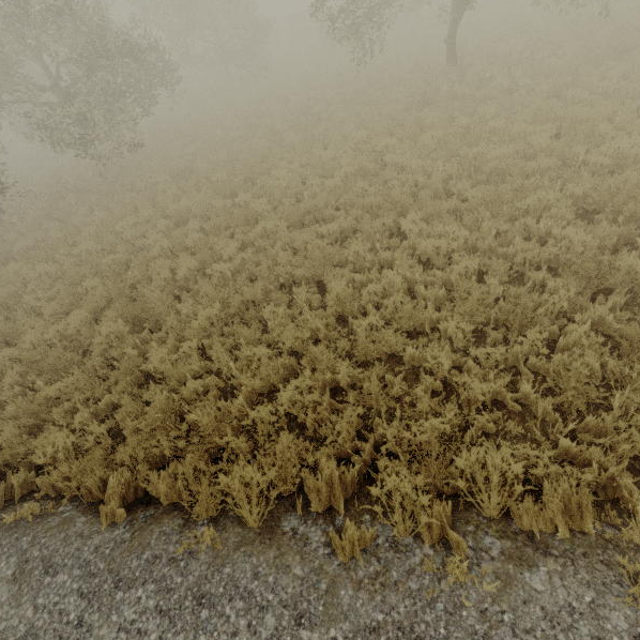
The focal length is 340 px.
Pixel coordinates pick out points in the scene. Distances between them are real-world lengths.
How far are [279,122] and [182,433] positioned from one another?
13.9m

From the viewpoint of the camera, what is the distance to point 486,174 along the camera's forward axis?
7.76m

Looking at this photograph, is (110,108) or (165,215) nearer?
(165,215)

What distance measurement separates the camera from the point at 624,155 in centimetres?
684

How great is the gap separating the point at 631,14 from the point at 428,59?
767 cm

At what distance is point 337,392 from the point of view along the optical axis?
5117mm

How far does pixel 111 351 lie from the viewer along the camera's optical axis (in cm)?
707

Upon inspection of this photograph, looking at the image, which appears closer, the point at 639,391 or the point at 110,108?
the point at 639,391

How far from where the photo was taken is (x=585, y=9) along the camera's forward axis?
15594 millimetres

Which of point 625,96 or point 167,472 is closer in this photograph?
point 167,472

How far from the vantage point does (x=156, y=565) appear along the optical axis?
11.8ft

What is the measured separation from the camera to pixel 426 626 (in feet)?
8.85

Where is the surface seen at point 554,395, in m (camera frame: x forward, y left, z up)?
(4.21, -2.94, -0.94)

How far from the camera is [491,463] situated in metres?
3.47

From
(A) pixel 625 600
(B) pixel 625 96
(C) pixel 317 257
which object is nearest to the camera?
(A) pixel 625 600

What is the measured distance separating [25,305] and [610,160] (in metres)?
14.0

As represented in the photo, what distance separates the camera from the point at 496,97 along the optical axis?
11084 millimetres

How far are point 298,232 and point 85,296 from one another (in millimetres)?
5743

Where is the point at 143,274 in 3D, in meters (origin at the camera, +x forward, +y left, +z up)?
(8.71, 4.41, 1.15)

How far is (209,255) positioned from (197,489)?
554 cm

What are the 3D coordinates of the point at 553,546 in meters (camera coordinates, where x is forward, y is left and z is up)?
(2.92, -2.03, -1.96)

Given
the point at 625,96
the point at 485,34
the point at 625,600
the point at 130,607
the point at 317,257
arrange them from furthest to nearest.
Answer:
the point at 485,34
the point at 625,96
the point at 317,257
the point at 130,607
the point at 625,600
